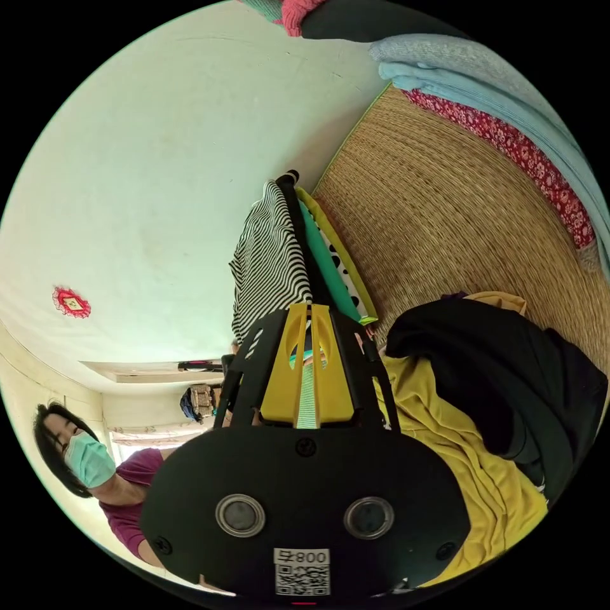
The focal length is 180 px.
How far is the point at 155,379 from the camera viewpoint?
1.970 m

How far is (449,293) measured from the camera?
17.3 centimetres

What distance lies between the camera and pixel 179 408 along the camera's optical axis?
2708mm

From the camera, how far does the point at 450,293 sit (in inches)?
6.81

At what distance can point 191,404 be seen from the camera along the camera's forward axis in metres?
2.318

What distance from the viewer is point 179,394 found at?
284.6cm

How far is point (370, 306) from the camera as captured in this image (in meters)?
0.230

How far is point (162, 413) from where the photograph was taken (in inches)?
97.35

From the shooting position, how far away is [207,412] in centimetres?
237.6

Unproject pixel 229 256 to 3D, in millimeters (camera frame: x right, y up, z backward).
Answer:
(-264, 185, -555)
